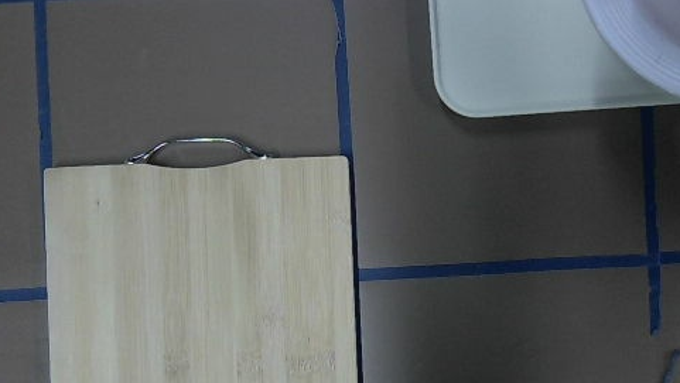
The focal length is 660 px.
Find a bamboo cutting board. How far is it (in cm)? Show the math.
Location: (204, 328)
Edges: (50, 379), (356, 367)
Size in the image = √((356 − 50)² + (379 − 367)²) = 306 px
True size ≈ 24.4 cm
Depth = focal length × true size ÷ size in the image = 660 × 24.4 ÷ 306 = 52.6 cm
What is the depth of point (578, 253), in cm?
51.9
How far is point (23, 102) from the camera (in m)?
0.528
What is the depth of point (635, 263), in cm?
51.8
